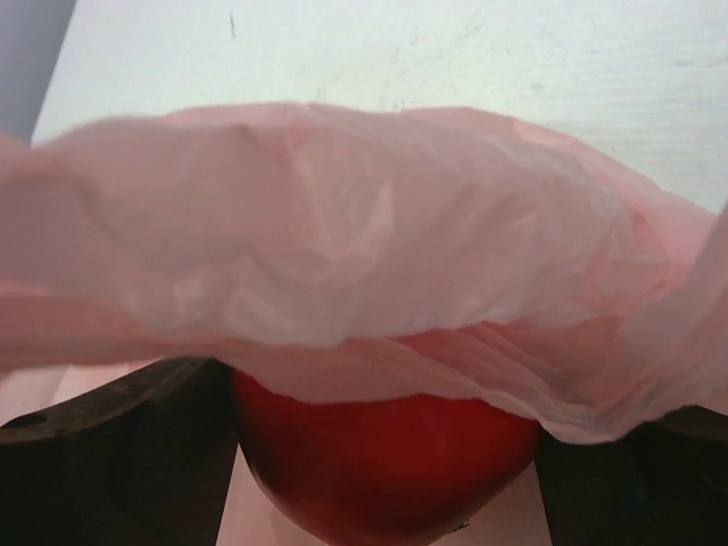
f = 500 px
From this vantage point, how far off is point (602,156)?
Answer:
0.149m
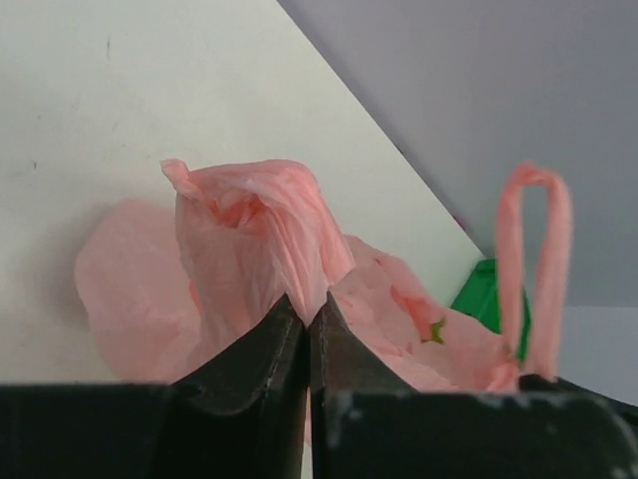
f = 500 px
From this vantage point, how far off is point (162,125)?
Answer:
0.429m
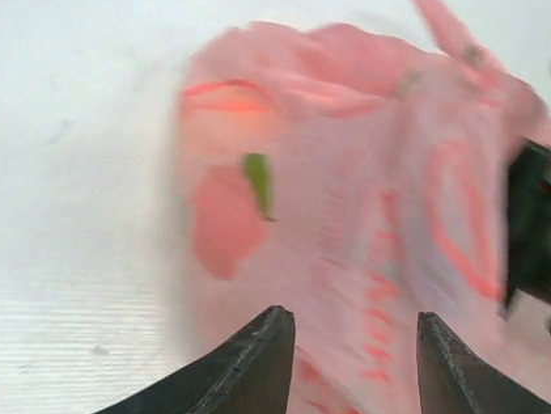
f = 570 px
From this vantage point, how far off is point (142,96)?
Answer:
0.430m
